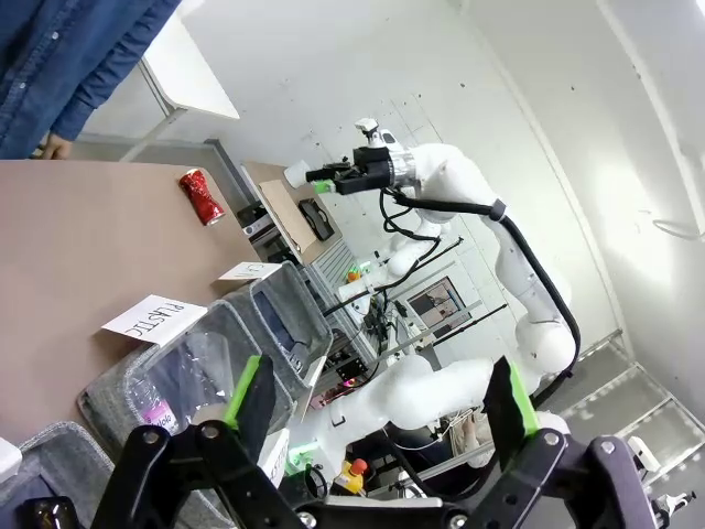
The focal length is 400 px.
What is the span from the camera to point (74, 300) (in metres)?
0.435

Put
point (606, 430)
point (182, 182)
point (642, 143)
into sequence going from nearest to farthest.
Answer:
point (182, 182), point (642, 143), point (606, 430)

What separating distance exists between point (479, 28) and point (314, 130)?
1.704 meters

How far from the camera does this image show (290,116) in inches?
129.24

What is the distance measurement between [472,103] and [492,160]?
509 mm

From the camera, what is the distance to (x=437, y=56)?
2.968 meters

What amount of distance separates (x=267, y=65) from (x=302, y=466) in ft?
9.216

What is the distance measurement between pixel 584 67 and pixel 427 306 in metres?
1.932

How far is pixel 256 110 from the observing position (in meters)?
3.328

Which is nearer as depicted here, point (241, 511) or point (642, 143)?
point (241, 511)

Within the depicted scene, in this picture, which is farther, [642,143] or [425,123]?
[425,123]

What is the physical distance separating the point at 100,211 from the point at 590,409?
3.563 m

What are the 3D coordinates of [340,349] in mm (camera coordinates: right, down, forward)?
(-63, 423, 2101)

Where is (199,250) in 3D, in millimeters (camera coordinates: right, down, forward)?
(-318, -41, 791)

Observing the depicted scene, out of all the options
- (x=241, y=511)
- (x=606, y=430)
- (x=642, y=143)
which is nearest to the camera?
(x=241, y=511)

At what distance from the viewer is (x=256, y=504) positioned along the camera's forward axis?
7.5 cm

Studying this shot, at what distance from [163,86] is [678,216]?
2.511 meters

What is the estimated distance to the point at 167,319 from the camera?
484mm

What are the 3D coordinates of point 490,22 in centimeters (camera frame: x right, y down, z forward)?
(110.8, -198.9, 264.4)

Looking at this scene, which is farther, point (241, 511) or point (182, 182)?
point (182, 182)

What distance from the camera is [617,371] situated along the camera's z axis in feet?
9.779

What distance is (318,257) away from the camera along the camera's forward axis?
7.019 ft

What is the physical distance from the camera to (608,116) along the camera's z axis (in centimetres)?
193.1
